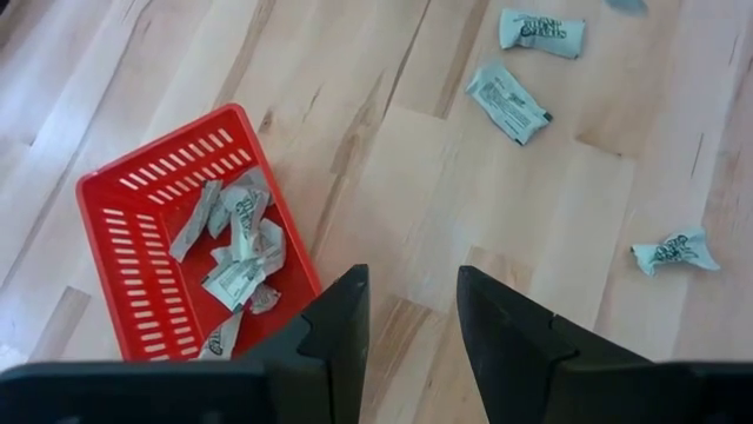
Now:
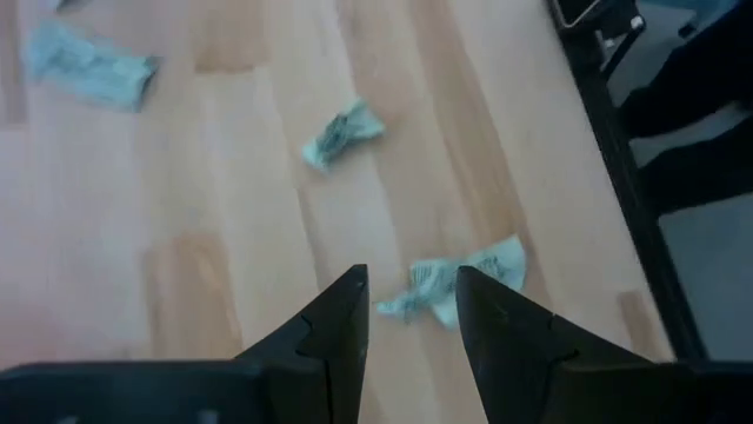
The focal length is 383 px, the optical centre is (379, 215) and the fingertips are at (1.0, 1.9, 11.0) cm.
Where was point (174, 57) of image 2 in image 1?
[565, 119]
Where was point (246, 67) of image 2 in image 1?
[616, 154]
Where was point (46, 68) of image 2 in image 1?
[480, 89]
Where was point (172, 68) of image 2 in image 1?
[559, 127]
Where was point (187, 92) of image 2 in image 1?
[563, 151]
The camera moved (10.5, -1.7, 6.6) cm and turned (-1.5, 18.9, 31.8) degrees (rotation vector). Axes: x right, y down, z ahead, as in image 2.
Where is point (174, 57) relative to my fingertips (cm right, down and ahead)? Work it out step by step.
In image 1: (565, 119)
Lens distortion: small
Without the rotation = (565, 119) rotated by (1.5, -18.9, -31.8) degrees = (359, 70)
Parallax in x = 359 - 174 = 185 px
Pixels from centre = 359 - 379 = -20 px
Depth = (focal length × move right - pixels from centre × move ahead) / parallax = (383 × 10.5 - (-20) × 6.6) / 185 = (4021.5 - (-132)) / 185 = 4153.5 / 185 = 22.5 cm
Right of the camera ≈ -12.3 cm
Down from the camera ≈ -9.4 cm
From the fingertips = (right, down, depth) - fingertips = (-12.3, -9.4, 22.5) - (1.0, 1.9, 11.0) = (-13.3, -11.3, 11.5) cm
Between the fingers? no
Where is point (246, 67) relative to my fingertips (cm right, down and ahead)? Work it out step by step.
In image 1: (616, 154)
Lens distortion: small
Without the rotation = (616, 154) rotated by (1.5, -18.9, -31.8) degrees = (413, 80)
Parallax in x = 413 - 246 = 167 px
Pixels from centre = 413 - 379 = 34 px
Depth = (focal length × move right - pixels from centre × move ahead) / parallax = (383 × 10.5 - 34 × 6.6) / 167 = (4021.5 - 224.4) / 167 = 3797.1 / 167 = 22.7 cm
Right of the camera = (x - centre x) × depth / focal length = (246 - 379) × 22.7 / 383 = -7.9 cm
Down from the camera = (y - centre y) × depth / focal length = (67 - 215) × 22.7 / 383 = -8.8 cm
From the fingertips = (right, down, depth) - fingertips = (-7.9, -8.8, 22.7) - (1.0, 1.9, 11.0) = (-8.9, -10.7, 11.7) cm
Between the fingers? no
